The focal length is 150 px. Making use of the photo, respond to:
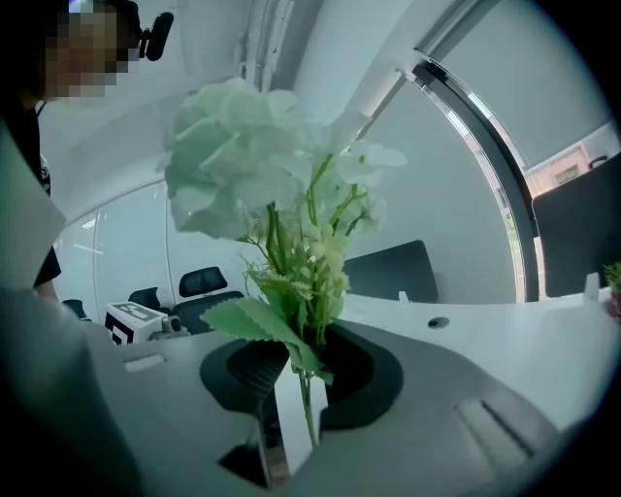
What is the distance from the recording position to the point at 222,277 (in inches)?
35.44

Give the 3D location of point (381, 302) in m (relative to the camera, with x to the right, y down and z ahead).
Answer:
(0.354, 0.276, 0.656)

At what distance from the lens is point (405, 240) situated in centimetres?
65.3

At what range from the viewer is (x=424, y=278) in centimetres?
44.3

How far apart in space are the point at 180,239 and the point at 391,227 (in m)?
1.642

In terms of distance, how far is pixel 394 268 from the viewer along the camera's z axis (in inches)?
22.48

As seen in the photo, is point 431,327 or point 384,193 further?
point 384,193

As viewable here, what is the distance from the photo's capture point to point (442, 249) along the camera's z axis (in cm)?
48.2

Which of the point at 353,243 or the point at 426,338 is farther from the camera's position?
the point at 353,243

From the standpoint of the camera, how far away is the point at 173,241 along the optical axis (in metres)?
1.044

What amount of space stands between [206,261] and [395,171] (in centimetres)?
150.1

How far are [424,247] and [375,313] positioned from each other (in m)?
0.335

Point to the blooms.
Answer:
(253, 160)

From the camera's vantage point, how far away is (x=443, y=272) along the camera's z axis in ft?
1.610

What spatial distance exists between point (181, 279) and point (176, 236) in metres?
0.549

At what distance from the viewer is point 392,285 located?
0.599 meters

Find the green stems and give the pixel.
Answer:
[309,409]

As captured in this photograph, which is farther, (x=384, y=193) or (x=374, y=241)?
(x=374, y=241)

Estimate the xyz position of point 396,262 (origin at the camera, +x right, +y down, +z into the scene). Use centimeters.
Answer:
(35.7, 6.7, 55.5)
